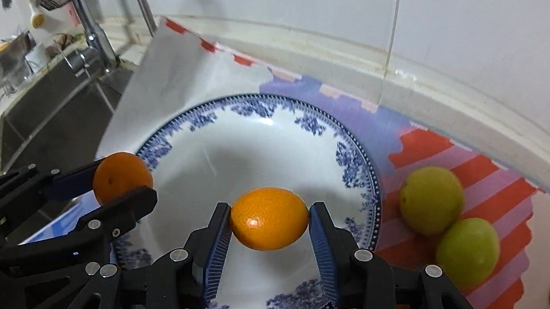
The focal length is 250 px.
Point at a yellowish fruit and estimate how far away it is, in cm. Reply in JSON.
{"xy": [270, 218], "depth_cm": 10.5}
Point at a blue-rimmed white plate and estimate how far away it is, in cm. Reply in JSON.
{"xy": [223, 148], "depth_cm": 22.1}
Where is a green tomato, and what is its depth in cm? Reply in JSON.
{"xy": [469, 251], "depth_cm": 10.1}
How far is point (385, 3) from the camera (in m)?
0.16
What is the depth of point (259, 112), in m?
0.24
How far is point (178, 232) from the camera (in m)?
0.17
